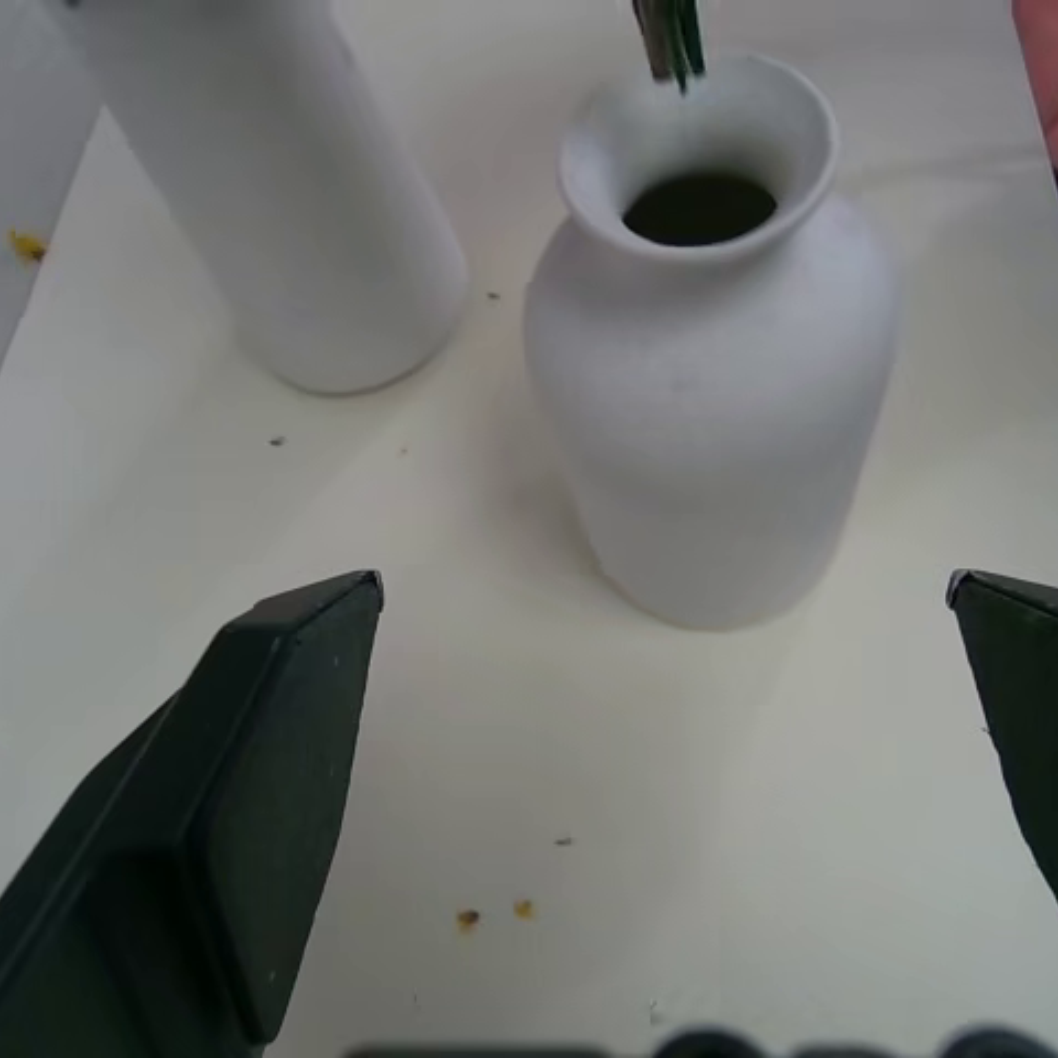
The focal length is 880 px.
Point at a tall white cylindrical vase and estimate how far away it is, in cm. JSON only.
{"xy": [272, 177], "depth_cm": 22.3}
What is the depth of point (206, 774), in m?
0.063
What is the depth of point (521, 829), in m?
0.236
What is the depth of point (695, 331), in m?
0.149
